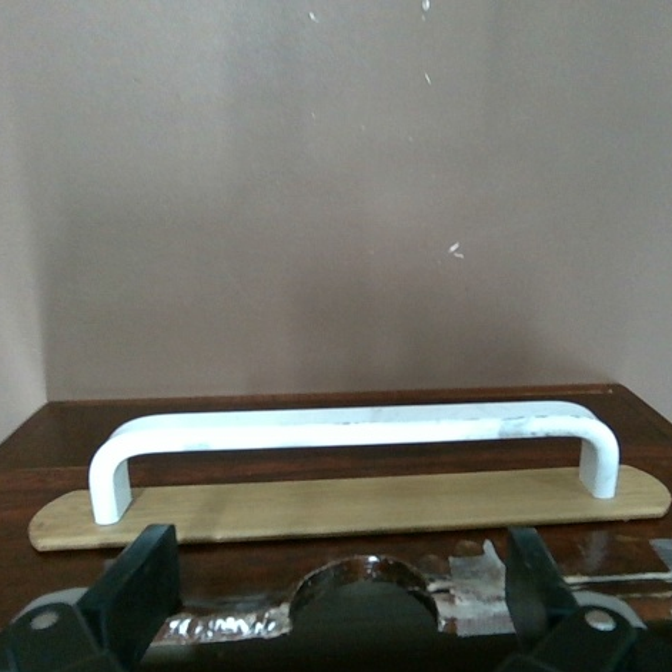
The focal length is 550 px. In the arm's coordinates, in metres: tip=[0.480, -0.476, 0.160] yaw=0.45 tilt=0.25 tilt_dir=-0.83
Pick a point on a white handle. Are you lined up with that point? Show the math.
White handle: at (345, 437)
Going straight down, the gripper lands at: (342, 531)
Error right in the image: about 0.002 m
Error up in the image: about 0.029 m
Image right, in the arm's axes = (cos(yaw), sin(yaw)) = (cos(0.45), sin(0.45)) = (0.900, 0.435)
Image up, in the arm's axes = (-sin(yaw), cos(yaw)) = (-0.435, 0.900)
Move = error right * image right + error up * image up = 0.002 * (0.900, 0.435) + 0.029 * (-0.435, 0.900) = (-0.011, 0.027) m
New position = tip + move = (0.480, -0.476) + (-0.011, 0.027) = (0.469, -0.449) m
Distance to move = sqrt((-0.011)^2 + 0.027^2) = 0.029 m
Lined up (within 0.02 m)? 0.029 >= 0.02, so no
